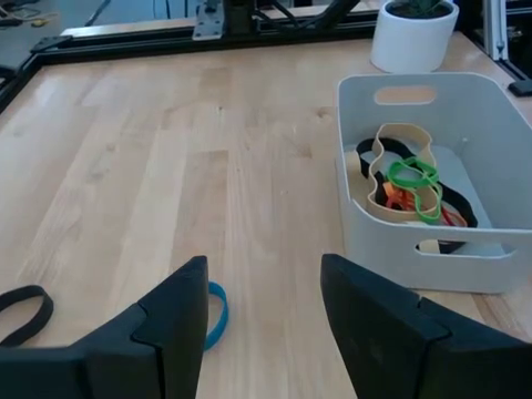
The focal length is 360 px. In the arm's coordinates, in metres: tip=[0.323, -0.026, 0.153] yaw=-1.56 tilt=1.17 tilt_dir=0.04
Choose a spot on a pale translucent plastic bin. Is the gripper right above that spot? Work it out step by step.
Pale translucent plastic bin: at (498, 164)
Where the gripper would land: below the picture
Gap right in the picture ≈ 0.209 m
Gap up in the picture ≈ 0.174 m
Picture right, in the arm's axes = (cos(yaw), sin(yaw)) = (cos(-1.56), sin(-1.56)) = (0.011, -1.000)
Picture up, in the arm's axes = (-sin(yaw), cos(yaw)) = (1.000, 0.011)
Move = gap right * picture right + gap up * picture up = 0.209 * (0.011, -1.000) + 0.174 * (1.000, 0.011) = (0.176, -0.207) m
New position = tip + move = (0.323, -0.026) + (0.176, -0.207) = (0.499, -0.233) m
Distance to move = sqrt(0.176^2 + (-0.207)^2) = 0.272 m
Lined up (within 0.02 m)? 0.272 >= 0.02, so no
